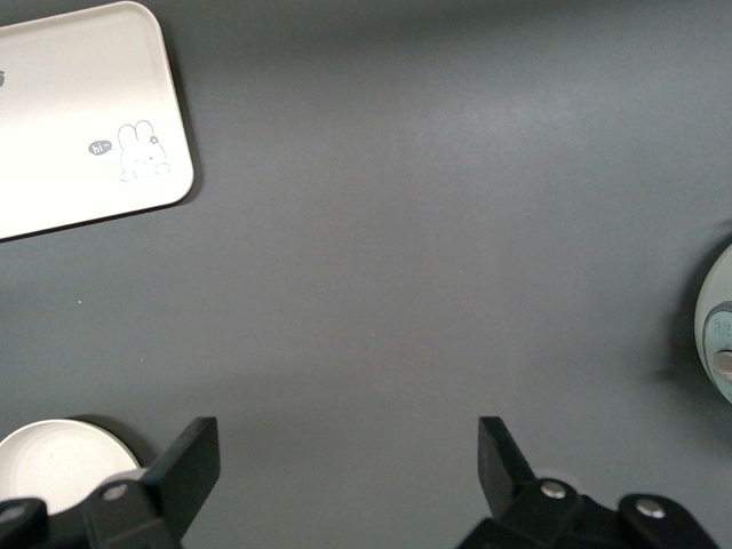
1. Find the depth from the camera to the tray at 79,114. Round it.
Estimated at 50 cm.
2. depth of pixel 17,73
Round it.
About 50 cm from the camera.
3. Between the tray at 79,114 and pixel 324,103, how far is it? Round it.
Close to 28 cm.
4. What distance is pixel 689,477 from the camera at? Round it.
It's about 54 cm away.
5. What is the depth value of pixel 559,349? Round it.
About 52 cm from the camera.
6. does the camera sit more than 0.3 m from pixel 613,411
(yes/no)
Yes
